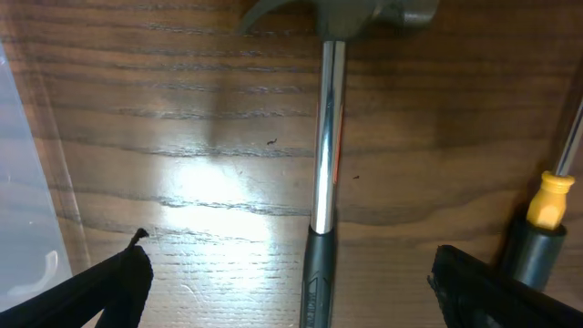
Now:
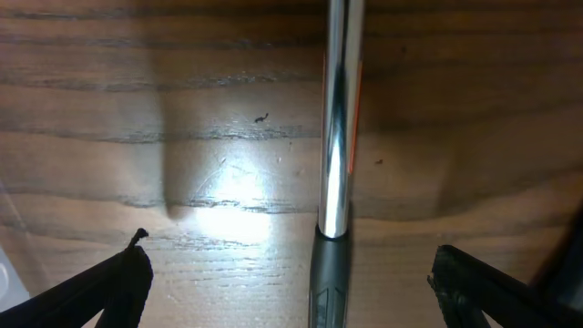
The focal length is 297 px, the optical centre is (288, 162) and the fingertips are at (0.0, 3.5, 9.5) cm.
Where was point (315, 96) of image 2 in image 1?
[311, 128]
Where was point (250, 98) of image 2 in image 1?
[264, 127]
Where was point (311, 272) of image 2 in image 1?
[304, 265]
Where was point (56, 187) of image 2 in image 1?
[112, 188]
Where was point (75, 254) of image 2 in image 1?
[114, 245]
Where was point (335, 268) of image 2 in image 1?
[323, 259]
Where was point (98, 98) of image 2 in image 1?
[155, 123]
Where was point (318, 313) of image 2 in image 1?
[309, 301]
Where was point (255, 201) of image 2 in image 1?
[263, 205]
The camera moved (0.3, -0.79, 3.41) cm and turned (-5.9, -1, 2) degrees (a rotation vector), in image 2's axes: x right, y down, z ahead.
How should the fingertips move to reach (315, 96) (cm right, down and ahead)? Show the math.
Same point in image 1: (311, 128)
Lens distortion: small
With the camera's turn undone = (311, 128) rotated by (5.9, 1, -2) degrees = (315, 96)
Shift in x = 315 − 315 = 0 px, too small to triangulate
Depth by eye ≈ 8.8 cm
Right of the camera = (x − centre x) × depth / focal length = (315 − 288) × 8.8 / 297 = 0.8 cm
Down from the camera = (y − centre y) × depth / focal length = (96 − 162) × 8.8 / 297 = -2.0 cm
Offset = (right, down, depth) − fingertips = (0.8, -2.0, 8.8) − (0.0, 3.5, 9.5) = (0.8, -5.5, -0.7) cm
Would closing now pinch that exact spot? no
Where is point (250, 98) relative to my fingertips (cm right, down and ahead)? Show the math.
Same point in image 1: (264, 127)
Lens distortion: small
With the camera's turn undone = (264, 127) rotated by (5.9, 1, -2) degrees = (267, 96)
Shift in x = 267 − 250 = 17 px
Pixels from centre = 267 − 288 = -21 px
Depth = (focal length × move right − pixels from centre × move ahead) / shift = (297 × 0.3 − (-21) × 3.41) / 17 = (89.1 − (-71.61)) / 17 = 160.71 / 17 = 9.5 cm
Right of the camera = (x − centre x) × depth / focal length = (250 − 288) × 9.5 / 297 = -1.2 cm
Down from the camera = (y − centre y) × depth / focal length = (98 − 162) × 9.5 / 297 = -2.0 cm
Offset = (right, down, depth) − fingertips = (-1.2, -2.0, 9.5) − (0.0, 3.5, 9.5) = (-1.2, -5.5, 0.0) cm
Would closing now pinch that exact spot? no
